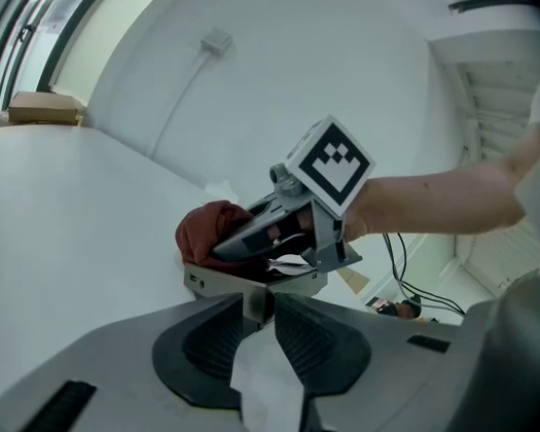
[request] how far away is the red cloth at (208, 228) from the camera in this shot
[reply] 14.9 cm.
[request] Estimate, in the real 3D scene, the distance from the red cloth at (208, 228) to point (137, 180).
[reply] 29.8 cm.
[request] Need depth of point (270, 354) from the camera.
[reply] 15.4 cm.
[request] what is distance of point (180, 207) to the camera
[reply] 31.7 cm.
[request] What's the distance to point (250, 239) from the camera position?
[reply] 15.1 cm.
